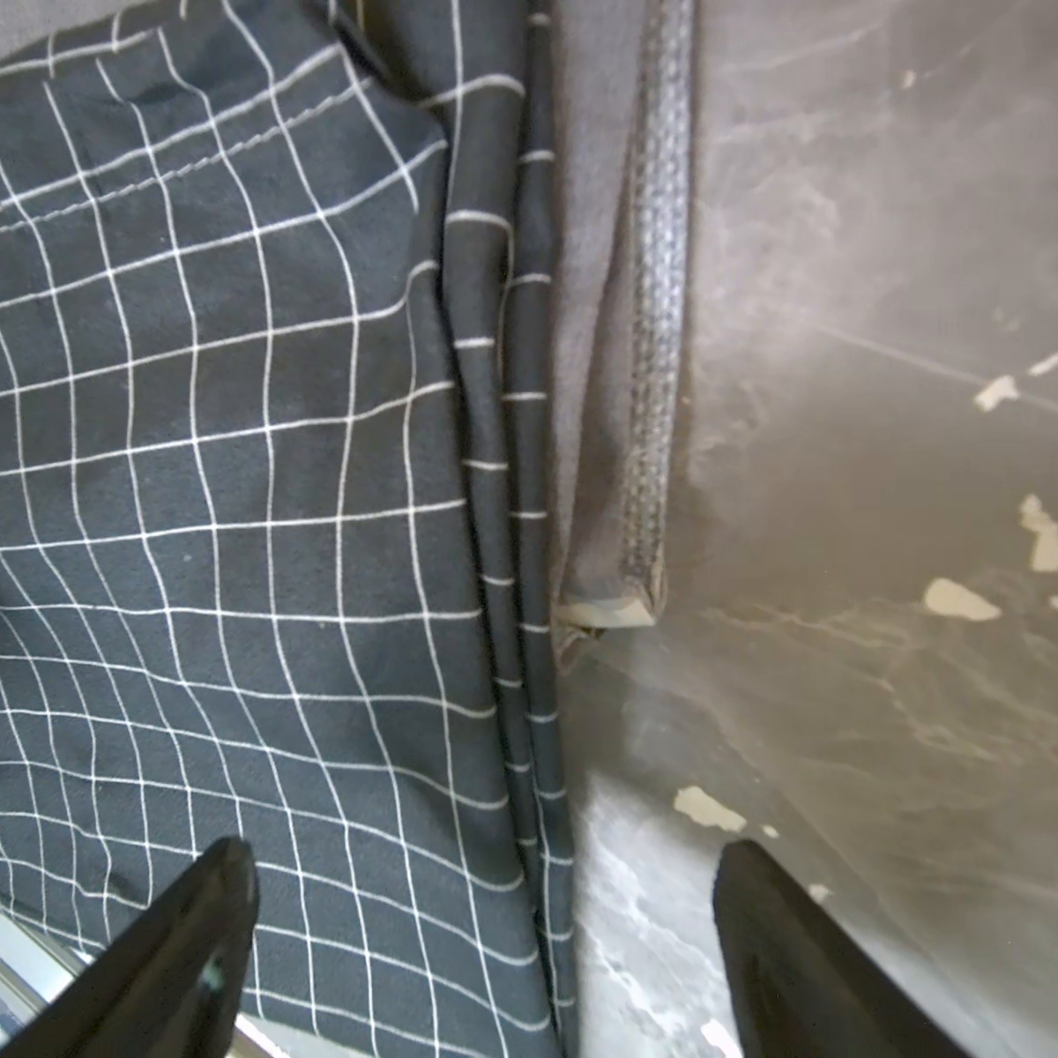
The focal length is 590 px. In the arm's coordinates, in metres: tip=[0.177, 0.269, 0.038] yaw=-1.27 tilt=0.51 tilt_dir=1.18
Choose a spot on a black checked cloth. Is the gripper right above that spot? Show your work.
Black checked cloth: at (160, 280)
Spot straight below the gripper: (504, 820)
Offset right in the picture ≈ -0.073 m
Offset up in the picture ≈ 0.093 m
Picture right, in the arm's axes = (cos(yaw), sin(yaw)) = (cos(-1.27), sin(-1.27)) = (0.296, -0.955)
Picture up, in the arm's axes = (-sin(yaw), cos(yaw)) = (0.955, 0.296)
Move = offset right × picture right + offset up × picture up = -0.073 × (0.296, -0.955) + 0.093 × (0.955, 0.296) = (0.067, 0.097) m
Goal = tip + move = (0.177, 0.269) + (0.067, 0.097) = (0.244, 0.366) m
Distance to move = √(0.067² + 0.097²) = 0.118 m
Lined up (within 0.02 m)? 0.118 ≥ 0.02, so no
